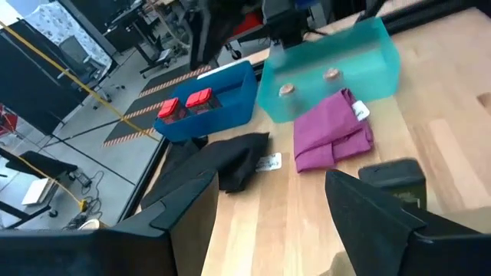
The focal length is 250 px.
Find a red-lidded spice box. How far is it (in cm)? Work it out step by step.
Position in the image: (203, 102)
Edge pixels: (186, 106), (215, 97)
Apparent span = √((215 − 186)² + (106 − 97)²) = 30 px
Physical span ≈ 7.4 cm
Distance from the camera = focal length × physical span / apparent span = 250 × 7.4 / 30 = 61.7 cm
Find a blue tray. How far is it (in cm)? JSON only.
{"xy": [232, 83], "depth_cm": 69.3}
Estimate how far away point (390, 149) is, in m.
0.360
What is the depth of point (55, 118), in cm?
455.1
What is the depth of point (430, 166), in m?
0.318
